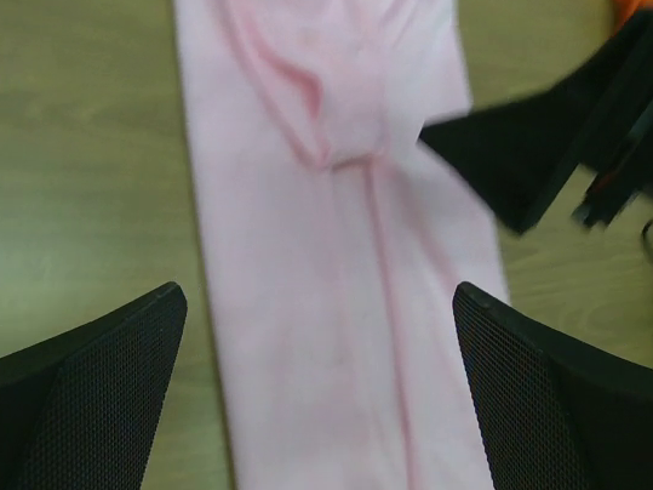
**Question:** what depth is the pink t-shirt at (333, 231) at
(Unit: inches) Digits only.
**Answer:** 13

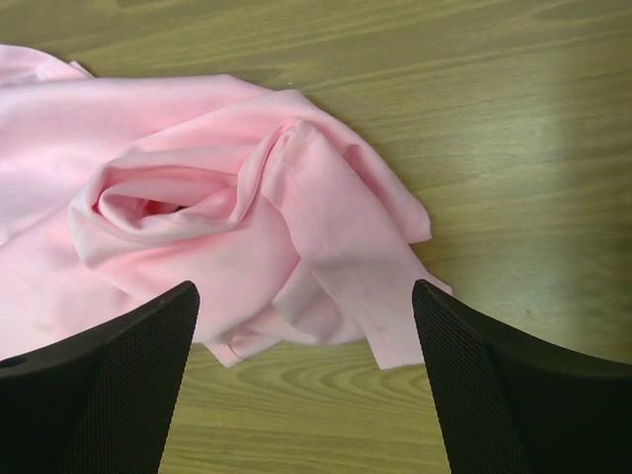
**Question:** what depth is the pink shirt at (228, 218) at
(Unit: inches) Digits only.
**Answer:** 8

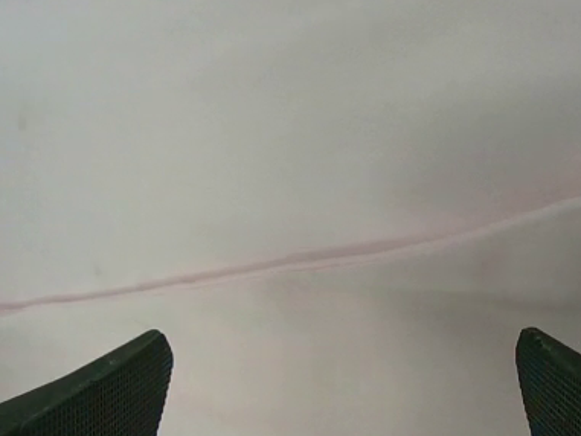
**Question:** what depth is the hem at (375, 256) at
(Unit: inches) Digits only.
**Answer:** 8

